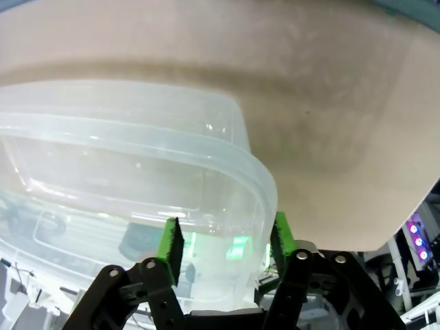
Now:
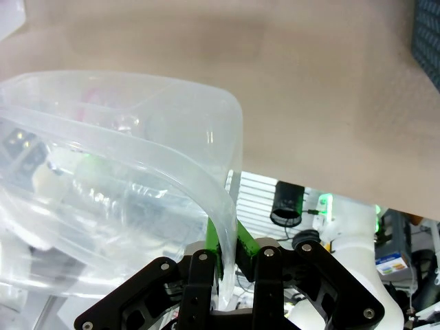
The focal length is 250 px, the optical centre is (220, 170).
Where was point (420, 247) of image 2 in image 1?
[379, 253]
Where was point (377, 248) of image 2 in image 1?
hidden
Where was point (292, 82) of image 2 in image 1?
[16, 74]
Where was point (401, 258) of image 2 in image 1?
hidden
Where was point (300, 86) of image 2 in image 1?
[23, 77]
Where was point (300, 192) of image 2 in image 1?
hidden
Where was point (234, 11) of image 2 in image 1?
out of view
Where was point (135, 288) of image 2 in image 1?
on the gripper
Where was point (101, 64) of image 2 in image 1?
out of view
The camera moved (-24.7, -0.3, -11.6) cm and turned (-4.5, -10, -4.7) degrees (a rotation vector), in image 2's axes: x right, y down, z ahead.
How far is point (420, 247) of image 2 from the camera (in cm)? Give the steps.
Match in image 1: (379, 253)
Lens distortion: too large to triangulate
Depth ≈ 168.9 cm
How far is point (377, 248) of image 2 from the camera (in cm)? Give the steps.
Match in image 1: hidden, so can't triangulate
Depth ≈ 138.9 cm
